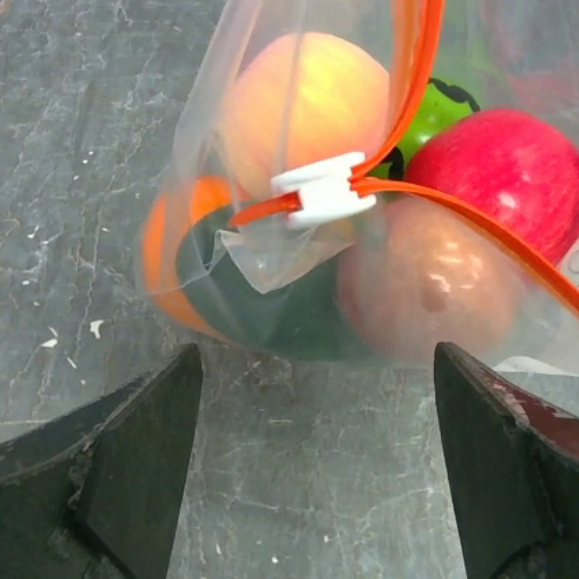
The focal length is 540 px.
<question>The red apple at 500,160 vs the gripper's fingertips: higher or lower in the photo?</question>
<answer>higher</answer>
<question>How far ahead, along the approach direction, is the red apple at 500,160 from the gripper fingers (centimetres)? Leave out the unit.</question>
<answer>9.0</answer>
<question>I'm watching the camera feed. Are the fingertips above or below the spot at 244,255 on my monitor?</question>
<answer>below</answer>
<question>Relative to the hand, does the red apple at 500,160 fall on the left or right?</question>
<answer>right</answer>
